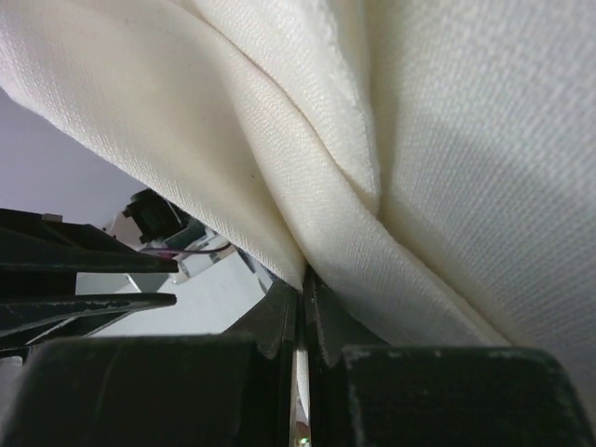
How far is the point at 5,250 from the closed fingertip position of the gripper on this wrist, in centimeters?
13.5

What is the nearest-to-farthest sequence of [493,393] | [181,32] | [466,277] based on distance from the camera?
1. [493,393]
2. [466,277]
3. [181,32]

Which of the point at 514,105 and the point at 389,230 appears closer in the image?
the point at 514,105

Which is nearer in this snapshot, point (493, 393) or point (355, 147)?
point (493, 393)

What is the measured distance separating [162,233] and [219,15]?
0.546m

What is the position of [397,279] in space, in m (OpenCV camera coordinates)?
(0.025, 0.014, 0.101)

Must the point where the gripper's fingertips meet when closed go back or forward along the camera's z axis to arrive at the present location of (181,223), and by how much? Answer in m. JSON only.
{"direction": "forward", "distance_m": 0.485}

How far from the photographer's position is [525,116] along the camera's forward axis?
68 mm

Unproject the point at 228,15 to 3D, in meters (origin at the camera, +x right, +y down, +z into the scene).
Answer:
(-0.022, -0.060, 0.102)

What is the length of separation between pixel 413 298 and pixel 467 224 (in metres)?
0.026

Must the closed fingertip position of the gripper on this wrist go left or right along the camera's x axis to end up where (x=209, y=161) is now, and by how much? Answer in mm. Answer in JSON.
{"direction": "left", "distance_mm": 32}

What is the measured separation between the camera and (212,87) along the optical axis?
12.2 cm

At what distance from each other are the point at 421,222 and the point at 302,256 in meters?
0.051

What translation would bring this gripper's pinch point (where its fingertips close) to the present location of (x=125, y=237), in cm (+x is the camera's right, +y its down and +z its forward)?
(-28.1, -0.6, 42.1)

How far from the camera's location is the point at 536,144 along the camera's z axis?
69mm

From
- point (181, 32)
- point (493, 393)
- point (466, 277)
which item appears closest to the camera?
point (493, 393)

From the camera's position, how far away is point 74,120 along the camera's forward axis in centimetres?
10.9

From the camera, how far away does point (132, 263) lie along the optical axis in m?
0.185

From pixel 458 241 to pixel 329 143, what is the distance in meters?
0.042

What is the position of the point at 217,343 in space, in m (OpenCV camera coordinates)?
(-0.008, 0.011, 0.034)

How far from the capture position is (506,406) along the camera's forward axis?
0.099 ft

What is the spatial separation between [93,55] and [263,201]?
7.1 cm

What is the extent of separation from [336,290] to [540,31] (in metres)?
0.085

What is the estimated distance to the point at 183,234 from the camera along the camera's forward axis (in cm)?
62.6

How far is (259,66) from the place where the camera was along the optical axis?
10.9 cm

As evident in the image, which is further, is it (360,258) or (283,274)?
(283,274)

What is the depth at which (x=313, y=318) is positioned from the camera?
0.090 metres
